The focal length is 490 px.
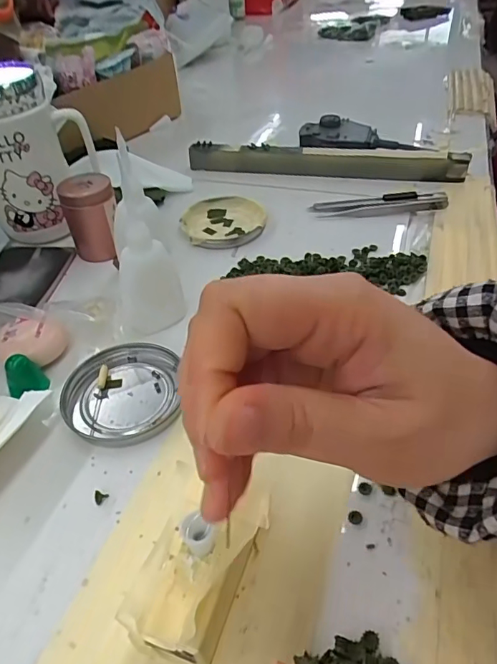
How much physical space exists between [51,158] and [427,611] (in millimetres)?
428

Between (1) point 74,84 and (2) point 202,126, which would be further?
(2) point 202,126

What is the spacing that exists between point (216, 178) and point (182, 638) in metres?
0.463

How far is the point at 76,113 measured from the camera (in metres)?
0.421

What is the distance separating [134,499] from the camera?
26.4 centimetres

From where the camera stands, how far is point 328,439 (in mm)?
138

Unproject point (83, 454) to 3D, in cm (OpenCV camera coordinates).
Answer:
(-9.7, 7.2, 28.6)

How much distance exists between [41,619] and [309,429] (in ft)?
0.582

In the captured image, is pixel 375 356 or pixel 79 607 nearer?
pixel 375 356

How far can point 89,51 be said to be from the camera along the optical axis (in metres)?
0.545

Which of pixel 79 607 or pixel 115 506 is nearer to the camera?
pixel 79 607

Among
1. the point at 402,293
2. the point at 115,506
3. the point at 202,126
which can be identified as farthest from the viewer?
the point at 202,126

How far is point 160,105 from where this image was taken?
2.167ft

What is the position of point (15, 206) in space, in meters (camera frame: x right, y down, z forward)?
(-0.205, -0.110, 0.427)

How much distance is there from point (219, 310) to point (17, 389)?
232mm

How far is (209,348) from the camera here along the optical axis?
13.7cm

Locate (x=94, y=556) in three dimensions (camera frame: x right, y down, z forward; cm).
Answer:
(-7.7, 11.2, 24.3)

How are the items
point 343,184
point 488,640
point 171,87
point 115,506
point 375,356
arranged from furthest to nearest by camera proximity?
1. point 171,87
2. point 343,184
3. point 115,506
4. point 488,640
5. point 375,356

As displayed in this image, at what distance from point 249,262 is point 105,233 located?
0.418 feet

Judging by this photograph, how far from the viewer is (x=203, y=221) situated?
0.473 m

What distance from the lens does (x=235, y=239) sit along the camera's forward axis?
0.438 m

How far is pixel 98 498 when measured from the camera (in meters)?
0.264

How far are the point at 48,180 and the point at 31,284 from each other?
0.096 metres
